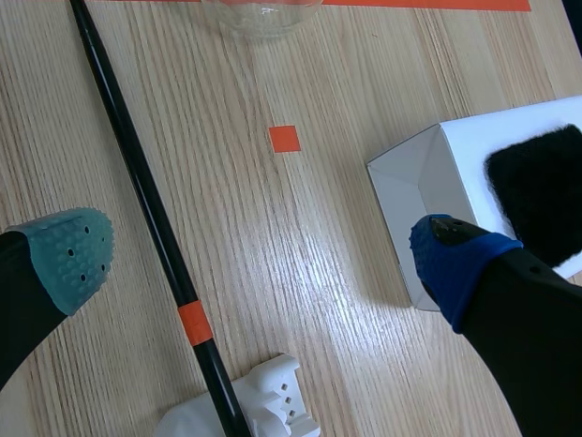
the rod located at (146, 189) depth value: 0.201 m.
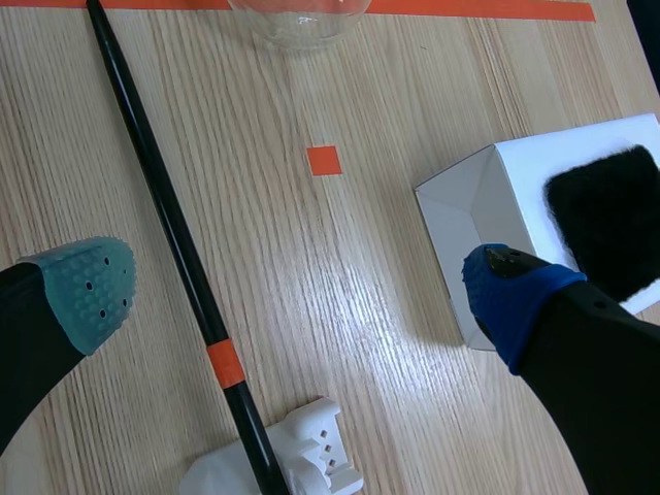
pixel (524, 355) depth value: 0.090 m.
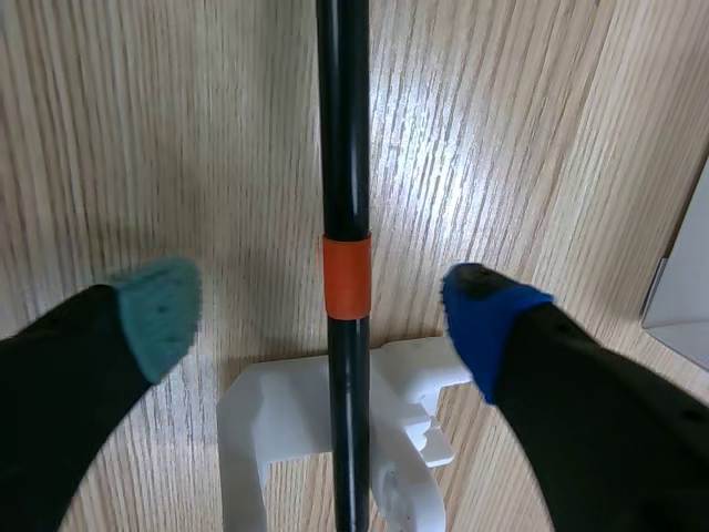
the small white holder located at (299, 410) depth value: 0.136 m.
